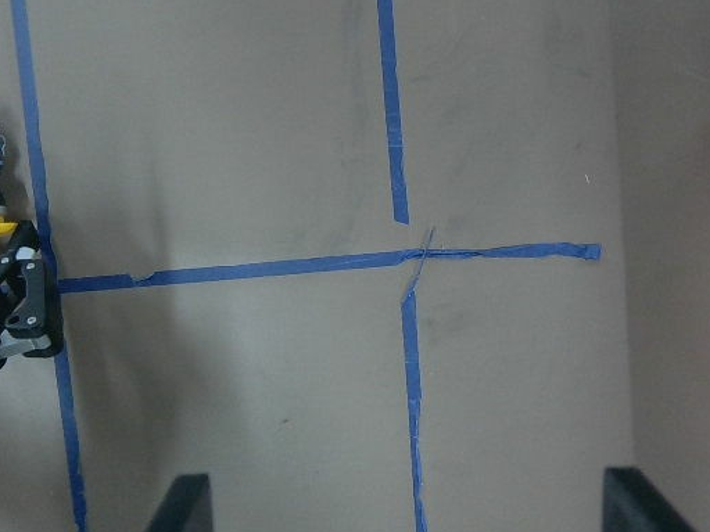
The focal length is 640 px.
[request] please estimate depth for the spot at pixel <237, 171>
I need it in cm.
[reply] The depth is 43.4 centimetres.
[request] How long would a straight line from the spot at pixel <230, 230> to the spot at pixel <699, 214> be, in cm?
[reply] It comes to 32.1 centimetres.
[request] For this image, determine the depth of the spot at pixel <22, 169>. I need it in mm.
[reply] Around 433 millimetres.
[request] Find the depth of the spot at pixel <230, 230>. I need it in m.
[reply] I'd say 0.439 metres.
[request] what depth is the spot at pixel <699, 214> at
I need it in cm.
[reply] 44.0 centimetres or so.
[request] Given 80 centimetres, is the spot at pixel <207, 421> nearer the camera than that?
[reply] Yes
